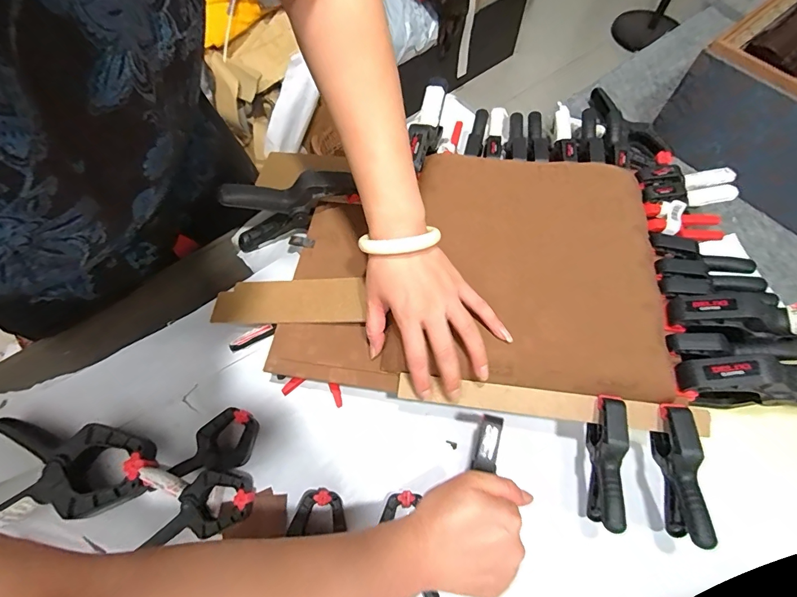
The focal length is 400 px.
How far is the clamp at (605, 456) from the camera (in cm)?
37.4
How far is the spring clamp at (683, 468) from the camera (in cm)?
36.9
